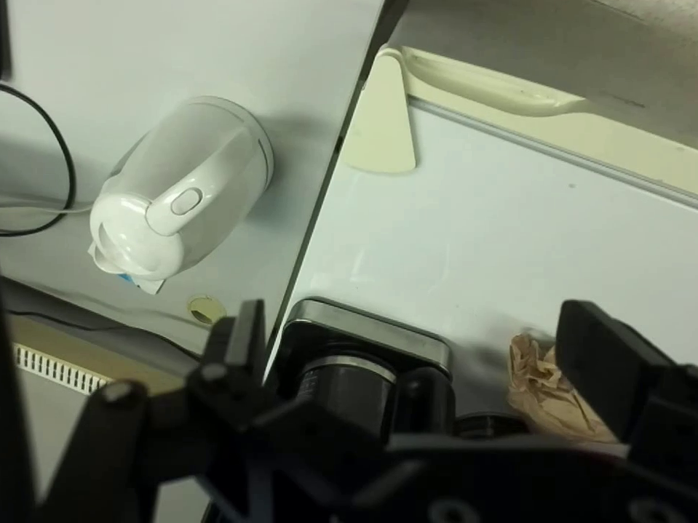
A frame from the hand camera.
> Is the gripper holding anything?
No, its jaws are open and it does not appear to be holding anything.
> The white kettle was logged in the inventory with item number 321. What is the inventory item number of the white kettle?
321
> Estimate the distance that separates the carafe at (347, 391) and the surface at (282, 61). Use a full sentence.
Between the carafe at (347, 391) and the surface at (282, 61), the distance is 16.7 inches.
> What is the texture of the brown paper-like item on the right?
Crumpled and wrinkled
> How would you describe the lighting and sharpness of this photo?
Dim lighting, slightly soft focus
